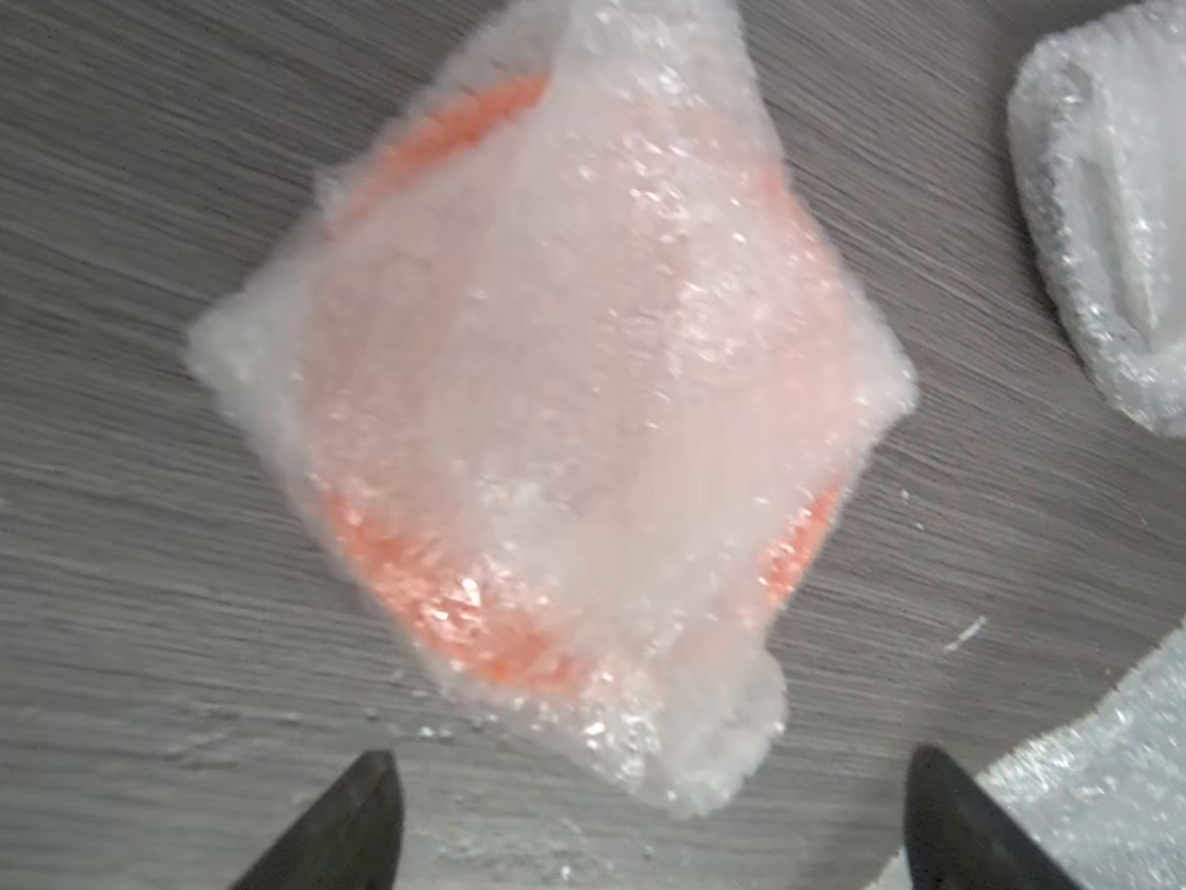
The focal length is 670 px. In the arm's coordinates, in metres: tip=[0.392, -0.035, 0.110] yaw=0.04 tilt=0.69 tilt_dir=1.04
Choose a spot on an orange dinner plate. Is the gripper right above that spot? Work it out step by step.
Orange dinner plate: pixel (493, 635)
Spot straight below the gripper: (523, 691)
Offset right in the image ≈ -0.007 m
Offset up in the image ≈ 0.011 m
Image right, in the arm's axes = (cos(yaw), sin(yaw)) = (cos(0.04), sin(0.04)) = (0.999, 0.040)
Image up, in the arm's axes = (-sin(yaw), cos(yaw)) = (-0.040, 0.999)
Move = offset right × image right + offset up × image up = -0.007 × (0.999, 0.040) + 0.011 × (-0.040, 0.999) = (-0.007, 0.011) m
New position = tip + move = (0.392, -0.035) + (-0.007, 0.011) = (0.385, -0.024) m
Distance to move = √((-0.007)² + 0.011²) = 0.013 m
Lined up (within 0.02 m)? 0.013 < 0.02, so yes
